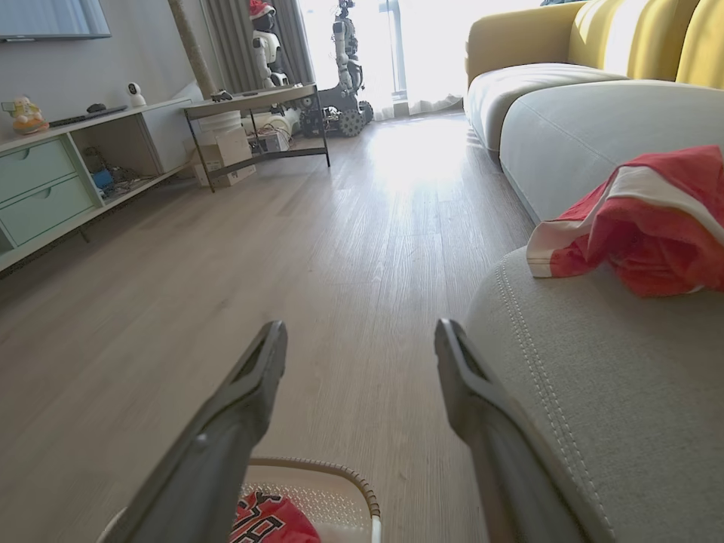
Point to a black-framed table, then give the depth in meters. Answer 'skip' if you can't see it. 270,96, 1.94 m
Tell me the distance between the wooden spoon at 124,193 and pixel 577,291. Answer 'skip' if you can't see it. skip
Point to any jersey. Answer 'skip' if you can't see it. 272,521
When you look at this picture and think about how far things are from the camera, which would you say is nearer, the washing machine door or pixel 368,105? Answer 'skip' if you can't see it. skip
